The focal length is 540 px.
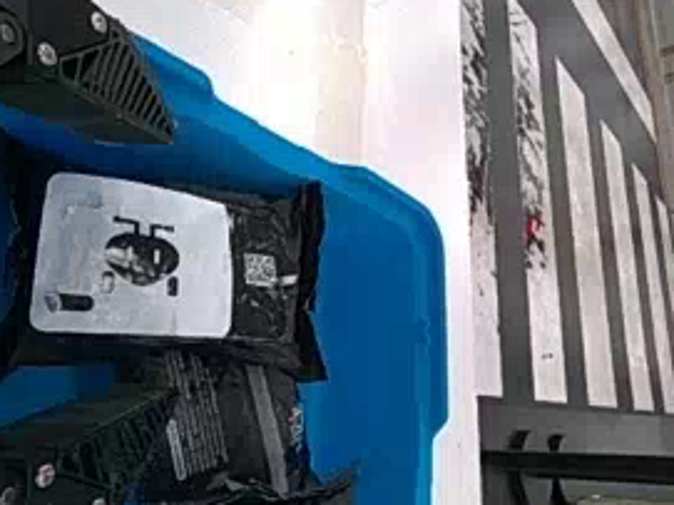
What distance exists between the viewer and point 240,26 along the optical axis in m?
0.330

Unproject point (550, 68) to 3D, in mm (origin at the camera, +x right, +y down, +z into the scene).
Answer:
(1344, -1157, 3338)

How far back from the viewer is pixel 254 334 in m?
0.228

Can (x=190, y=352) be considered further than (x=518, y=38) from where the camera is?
No

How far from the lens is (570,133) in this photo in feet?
11.257

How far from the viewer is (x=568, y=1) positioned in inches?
156.79

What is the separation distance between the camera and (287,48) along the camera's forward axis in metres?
0.360

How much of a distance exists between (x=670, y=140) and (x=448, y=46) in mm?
6608

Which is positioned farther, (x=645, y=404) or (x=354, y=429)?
(x=645, y=404)

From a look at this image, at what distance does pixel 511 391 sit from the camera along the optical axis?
217.3 cm

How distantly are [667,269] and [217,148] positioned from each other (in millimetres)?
5994

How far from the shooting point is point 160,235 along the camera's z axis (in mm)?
209

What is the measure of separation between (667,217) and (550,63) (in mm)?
3337

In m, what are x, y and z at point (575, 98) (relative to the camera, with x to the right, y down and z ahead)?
(1.654, -1.069, 3.669)

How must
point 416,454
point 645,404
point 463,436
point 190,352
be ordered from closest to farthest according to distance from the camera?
point 190,352 → point 416,454 → point 463,436 → point 645,404

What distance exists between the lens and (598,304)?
3263mm

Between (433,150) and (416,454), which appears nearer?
(416,454)

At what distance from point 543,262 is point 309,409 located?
2.597 m

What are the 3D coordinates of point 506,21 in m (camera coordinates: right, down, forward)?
(0.908, -1.241, 2.863)

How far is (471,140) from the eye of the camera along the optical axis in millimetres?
2300

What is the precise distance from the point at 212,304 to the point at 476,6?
2.748 m

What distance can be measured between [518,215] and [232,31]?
7.907 ft

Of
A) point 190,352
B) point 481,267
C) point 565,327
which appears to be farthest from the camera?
point 565,327
